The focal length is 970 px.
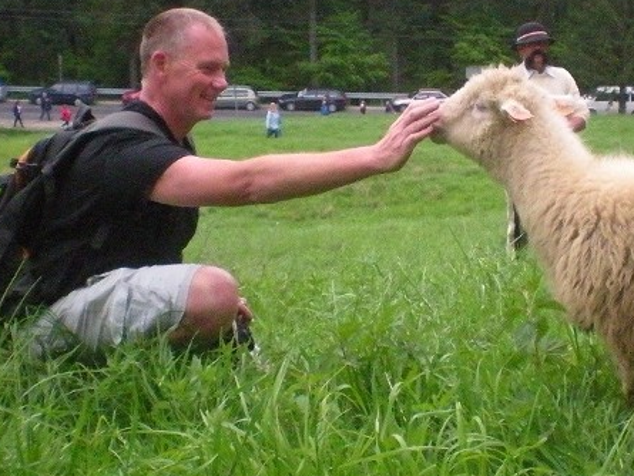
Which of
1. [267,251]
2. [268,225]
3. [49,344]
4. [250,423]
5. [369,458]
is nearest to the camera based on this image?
[369,458]

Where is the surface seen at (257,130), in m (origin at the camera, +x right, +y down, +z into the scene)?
(-0.44, -0.79, 7.23)

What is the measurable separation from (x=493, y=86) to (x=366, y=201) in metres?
6.75

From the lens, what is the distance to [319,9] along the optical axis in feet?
26.4

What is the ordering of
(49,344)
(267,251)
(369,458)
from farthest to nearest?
(267,251), (49,344), (369,458)

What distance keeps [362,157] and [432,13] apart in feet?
16.9

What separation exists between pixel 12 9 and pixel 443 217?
4405 mm

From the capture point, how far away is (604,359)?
131 inches

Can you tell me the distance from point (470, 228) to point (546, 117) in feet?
17.3

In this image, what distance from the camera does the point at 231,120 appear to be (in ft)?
23.0

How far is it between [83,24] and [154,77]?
14.6ft

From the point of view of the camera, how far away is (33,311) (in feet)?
11.4

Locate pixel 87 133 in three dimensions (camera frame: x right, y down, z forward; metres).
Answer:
(-0.75, -0.35, 3.30)

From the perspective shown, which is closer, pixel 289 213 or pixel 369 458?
pixel 369 458

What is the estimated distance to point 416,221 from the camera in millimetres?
9615

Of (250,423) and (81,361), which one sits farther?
(81,361)

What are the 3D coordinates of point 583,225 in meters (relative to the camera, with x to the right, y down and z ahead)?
(0.88, -0.04, 3.17)

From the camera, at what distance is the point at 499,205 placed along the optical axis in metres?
10.5

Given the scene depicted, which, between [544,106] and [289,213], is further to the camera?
[289,213]

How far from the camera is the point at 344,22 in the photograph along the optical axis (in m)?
7.98

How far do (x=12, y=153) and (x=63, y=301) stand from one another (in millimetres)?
3786

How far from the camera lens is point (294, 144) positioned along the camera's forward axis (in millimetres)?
7236

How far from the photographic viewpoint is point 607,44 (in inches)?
297
